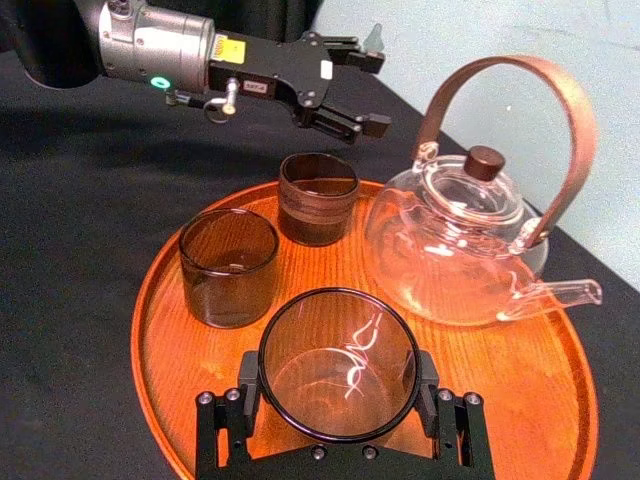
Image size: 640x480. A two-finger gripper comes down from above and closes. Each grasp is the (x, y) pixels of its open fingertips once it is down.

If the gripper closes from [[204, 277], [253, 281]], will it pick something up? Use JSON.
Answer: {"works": false, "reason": "too_narrow"}

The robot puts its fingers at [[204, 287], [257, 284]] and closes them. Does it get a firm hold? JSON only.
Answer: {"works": false, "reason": "too_narrow"}

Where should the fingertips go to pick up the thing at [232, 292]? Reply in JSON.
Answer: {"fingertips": [[166, 272], [291, 266]]}

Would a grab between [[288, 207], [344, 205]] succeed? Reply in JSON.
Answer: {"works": false, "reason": "too_narrow"}

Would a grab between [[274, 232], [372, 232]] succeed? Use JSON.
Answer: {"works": false, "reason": "slips"}

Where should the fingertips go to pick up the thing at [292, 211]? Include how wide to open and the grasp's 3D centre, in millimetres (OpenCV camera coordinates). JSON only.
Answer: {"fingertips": [[267, 193], [363, 207]], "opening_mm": 90, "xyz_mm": [-6, -42, 366]}

